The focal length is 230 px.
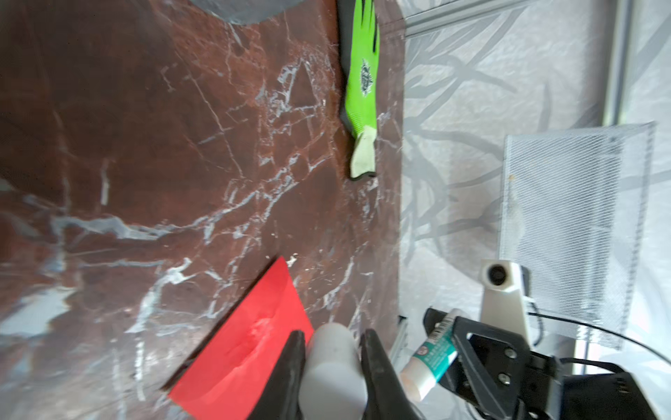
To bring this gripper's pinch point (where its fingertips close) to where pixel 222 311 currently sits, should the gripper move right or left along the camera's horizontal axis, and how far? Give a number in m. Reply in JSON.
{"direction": "left", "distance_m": 0.080}

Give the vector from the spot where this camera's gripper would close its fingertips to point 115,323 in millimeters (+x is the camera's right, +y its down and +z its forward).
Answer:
(-109, 3, 22)

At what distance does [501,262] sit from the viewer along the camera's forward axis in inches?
10.22

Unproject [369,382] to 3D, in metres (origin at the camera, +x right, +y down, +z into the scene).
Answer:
(0.011, 0.049, 0.071)

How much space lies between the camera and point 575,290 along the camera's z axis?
18.76 inches

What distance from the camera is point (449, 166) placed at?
23.36 inches

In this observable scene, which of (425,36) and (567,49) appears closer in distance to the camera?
(567,49)

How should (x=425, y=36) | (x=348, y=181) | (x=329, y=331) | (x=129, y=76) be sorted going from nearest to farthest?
(x=329, y=331)
(x=129, y=76)
(x=348, y=181)
(x=425, y=36)

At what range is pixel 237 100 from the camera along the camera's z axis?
169mm

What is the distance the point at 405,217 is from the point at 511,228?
0.252 metres

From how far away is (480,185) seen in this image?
0.565 metres

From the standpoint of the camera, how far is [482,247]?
576mm

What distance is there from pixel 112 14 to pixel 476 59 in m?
0.654

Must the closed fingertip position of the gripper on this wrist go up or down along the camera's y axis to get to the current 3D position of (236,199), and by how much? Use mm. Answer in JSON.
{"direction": "up", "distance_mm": 57}

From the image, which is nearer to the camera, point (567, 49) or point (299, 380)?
point (299, 380)

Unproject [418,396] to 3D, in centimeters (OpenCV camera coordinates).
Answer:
(6.1, 12.7, 17.1)

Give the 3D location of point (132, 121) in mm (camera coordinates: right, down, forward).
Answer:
(-102, -41, 118)

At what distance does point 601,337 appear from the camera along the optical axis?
46.4 centimetres

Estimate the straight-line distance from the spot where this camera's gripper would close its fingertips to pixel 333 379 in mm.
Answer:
25

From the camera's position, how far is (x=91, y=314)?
10.9 cm

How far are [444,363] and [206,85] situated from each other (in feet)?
0.839

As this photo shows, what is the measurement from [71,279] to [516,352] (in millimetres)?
307

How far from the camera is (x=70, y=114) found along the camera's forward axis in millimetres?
100

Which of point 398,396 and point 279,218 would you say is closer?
point 398,396

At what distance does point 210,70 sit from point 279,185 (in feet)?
0.304

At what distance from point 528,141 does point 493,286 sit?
361 millimetres

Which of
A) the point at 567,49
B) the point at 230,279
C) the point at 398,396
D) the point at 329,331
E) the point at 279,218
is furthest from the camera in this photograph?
the point at 567,49
